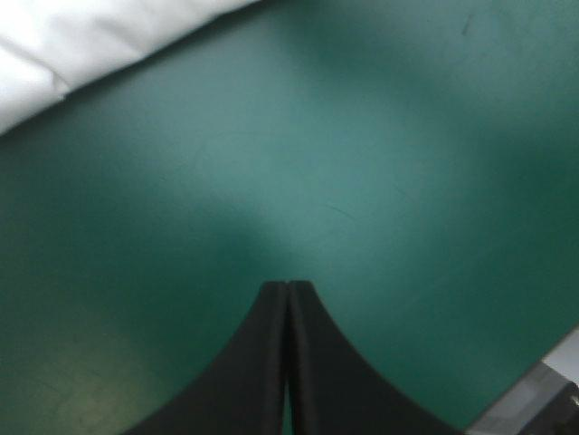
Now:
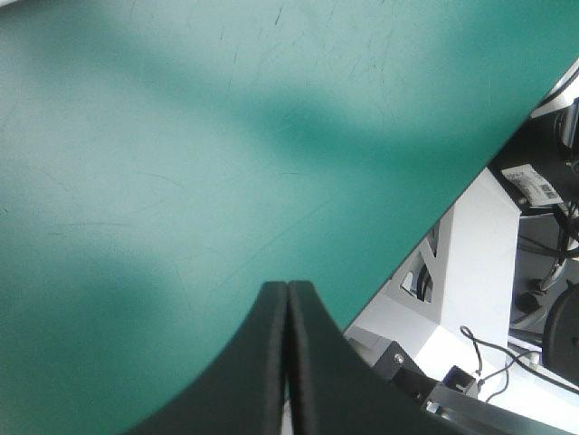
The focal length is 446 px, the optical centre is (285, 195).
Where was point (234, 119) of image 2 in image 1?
[412, 145]
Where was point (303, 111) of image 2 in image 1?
[491, 133]
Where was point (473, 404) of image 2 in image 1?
out of view
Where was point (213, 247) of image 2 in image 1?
[386, 284]
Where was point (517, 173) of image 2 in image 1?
out of view
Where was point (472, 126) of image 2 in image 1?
out of view
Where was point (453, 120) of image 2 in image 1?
out of view
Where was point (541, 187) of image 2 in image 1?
out of view
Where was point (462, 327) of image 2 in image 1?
out of view
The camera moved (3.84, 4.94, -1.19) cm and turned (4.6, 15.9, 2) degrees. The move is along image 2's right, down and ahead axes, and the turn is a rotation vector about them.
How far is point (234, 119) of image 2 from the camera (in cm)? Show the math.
Same point in image 1: (412, 145)
Lens distortion: small
Without the rotation = (412, 145) rotated by (-4.6, -15.9, -2) degrees = (283, 180)
Disparity in y = 180 - 119 = 61 px
Pixels from centre = 180 - 195 = -15 px
Depth = (focal length * move down - pixels from centre * move ahead) / disparity = (446 * 4.94 - (-15) * (-1.19)) / 61 = (2203.24 - 17.85) / 61 = 2185.39 / 61 = 35.8 cm
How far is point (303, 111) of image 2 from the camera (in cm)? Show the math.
Same point in image 1: (491, 133)
Lens distortion: small
Without the rotation = (491, 133) rotated by (-4.6, -15.9, -2) degrees = (352, 168)
Disparity in y = 168 - 111 = 57 px
Pixels from centre = 168 - 195 = -27 px
Depth = (focal length * move down - pixels from centre * move ahead) / disparity = (446 * 4.94 - (-27) * (-1.19)) / 57 = (2203.24 - 32.13) / 57 = 2171.11 / 57 = 38.1 cm
